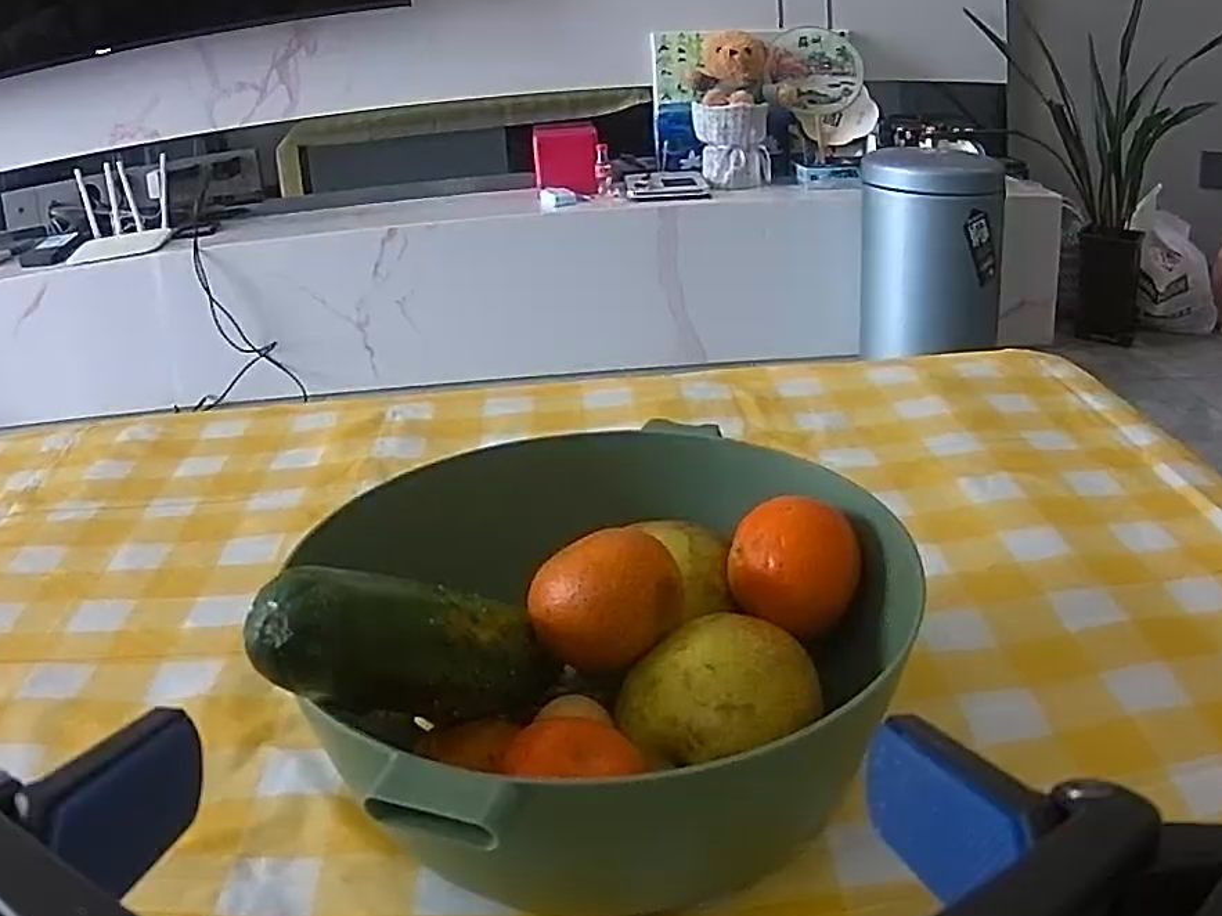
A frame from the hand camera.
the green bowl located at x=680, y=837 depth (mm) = 236
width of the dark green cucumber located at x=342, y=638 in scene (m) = 0.03
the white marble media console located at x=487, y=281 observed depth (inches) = 73
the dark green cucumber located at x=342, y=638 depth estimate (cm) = 24
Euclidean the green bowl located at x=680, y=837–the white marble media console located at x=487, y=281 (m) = 1.68
